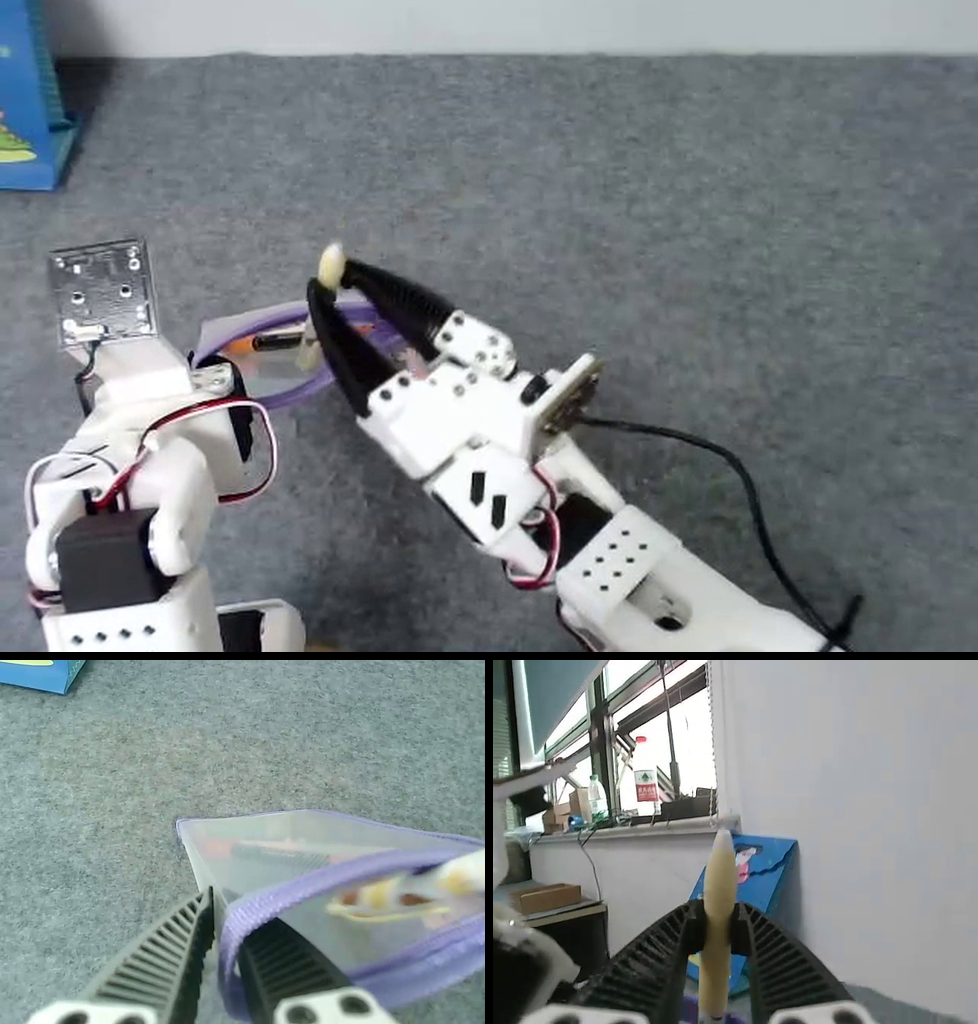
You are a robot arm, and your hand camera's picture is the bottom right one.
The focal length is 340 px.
The cream pen located at (718,886) — depth (mm)? Format: JSON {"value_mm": 121}
What's the 3D distance the cream pen located at (718,886) to the spot at (852,903) (mm)? Format: JSON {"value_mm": 406}
I'm trying to figure out if the spot at (562,890) or the spot at (964,716) is closer to the camera. Which? Format: JSON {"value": "spot at (964,716)"}
How much distance separates the camera from the spot at (828,795) (mm)? Format: JSON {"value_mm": 499}
Checking: how far is the spot at (562,890) from the spot at (541,867) (mm)? Format: JSON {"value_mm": 737}
I wonder if the spot at (615,991) is further away from the camera than the spot at (541,867). Format: JSON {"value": false}
Check whether the spot at (852,903) lies at a greater depth than the spot at (639,714). Format: JSON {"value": false}
Kindly provide the distance between the spot at (964,716) and the spot at (615,991). I need it in mm. Format: JSON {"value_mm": 433}
